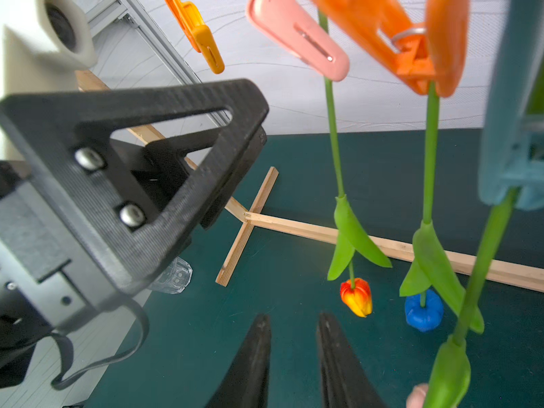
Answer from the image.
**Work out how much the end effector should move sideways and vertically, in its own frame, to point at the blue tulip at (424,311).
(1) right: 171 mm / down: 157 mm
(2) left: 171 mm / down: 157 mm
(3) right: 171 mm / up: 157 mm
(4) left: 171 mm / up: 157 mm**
1

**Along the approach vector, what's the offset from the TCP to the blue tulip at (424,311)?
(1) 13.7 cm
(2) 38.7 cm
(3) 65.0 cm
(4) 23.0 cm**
1

